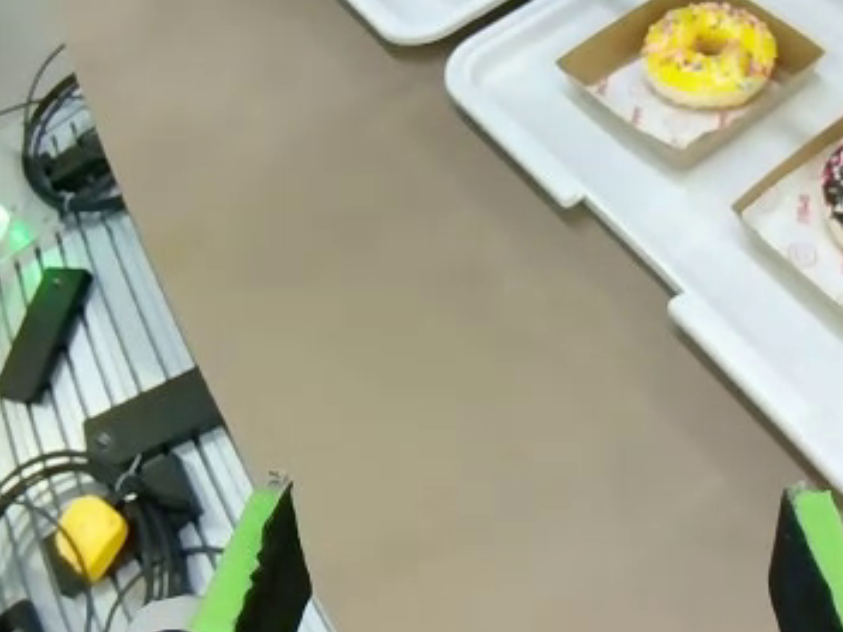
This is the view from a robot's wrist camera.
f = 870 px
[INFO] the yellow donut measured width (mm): 91
